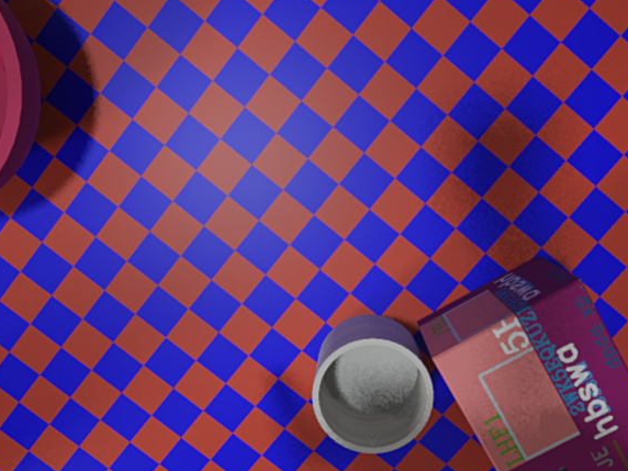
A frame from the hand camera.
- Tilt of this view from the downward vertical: 8 deg
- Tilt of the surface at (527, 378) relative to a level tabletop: 0 deg
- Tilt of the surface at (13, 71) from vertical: 89 deg
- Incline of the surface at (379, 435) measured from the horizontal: 90 deg
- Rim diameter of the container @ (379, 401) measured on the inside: 39 millimeters
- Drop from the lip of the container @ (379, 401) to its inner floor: 28 millimeters
